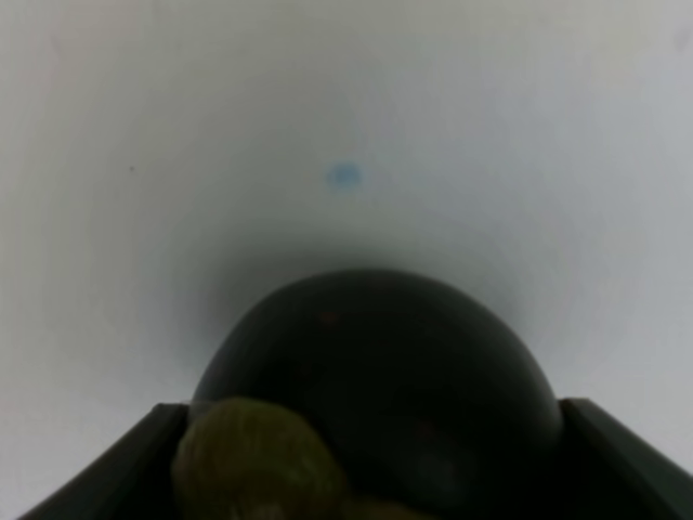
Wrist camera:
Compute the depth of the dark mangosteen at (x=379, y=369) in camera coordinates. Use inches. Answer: approx. 4 inches
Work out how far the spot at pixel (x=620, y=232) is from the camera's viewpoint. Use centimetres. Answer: approx. 13 centimetres
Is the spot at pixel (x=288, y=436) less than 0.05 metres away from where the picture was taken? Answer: no
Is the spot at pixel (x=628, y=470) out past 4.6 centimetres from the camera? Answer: yes
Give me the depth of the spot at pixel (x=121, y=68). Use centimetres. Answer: approx. 12 centimetres
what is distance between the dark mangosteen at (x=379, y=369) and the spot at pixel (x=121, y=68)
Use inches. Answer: approx. 3 inches
